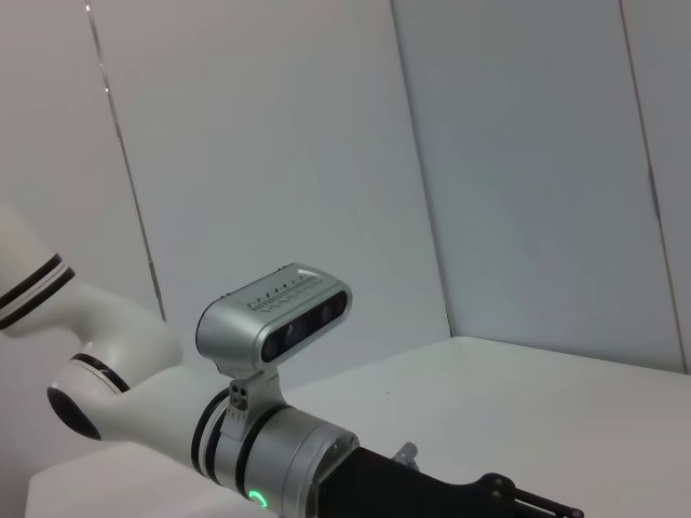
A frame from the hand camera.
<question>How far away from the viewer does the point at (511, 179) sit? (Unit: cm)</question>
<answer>It's 79.4 cm away.</answer>
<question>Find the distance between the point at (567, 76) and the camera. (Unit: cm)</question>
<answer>About 68.3 cm.</answer>
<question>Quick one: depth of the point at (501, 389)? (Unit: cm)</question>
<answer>Looks like 70.5 cm.</answer>
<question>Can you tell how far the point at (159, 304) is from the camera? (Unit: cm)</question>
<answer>It's 81.1 cm away.</answer>
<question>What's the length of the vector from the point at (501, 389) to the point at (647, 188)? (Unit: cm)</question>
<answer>Approximately 25.2 cm.</answer>
